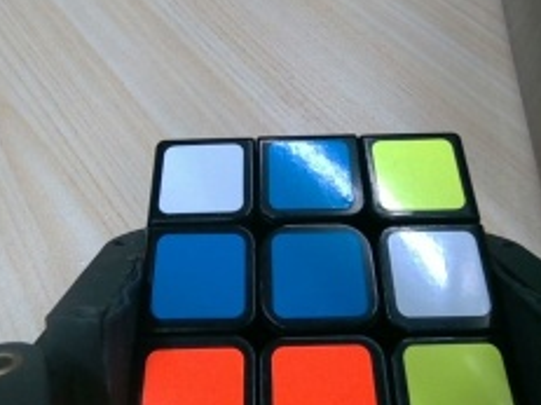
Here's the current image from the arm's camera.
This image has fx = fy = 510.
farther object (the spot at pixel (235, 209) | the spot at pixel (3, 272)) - the spot at pixel (3, 272)
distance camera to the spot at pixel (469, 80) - 18 cm
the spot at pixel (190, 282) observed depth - 8 cm
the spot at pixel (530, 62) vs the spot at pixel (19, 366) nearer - the spot at pixel (19, 366)
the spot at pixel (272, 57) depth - 18 cm
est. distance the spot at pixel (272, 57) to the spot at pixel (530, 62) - 9 cm
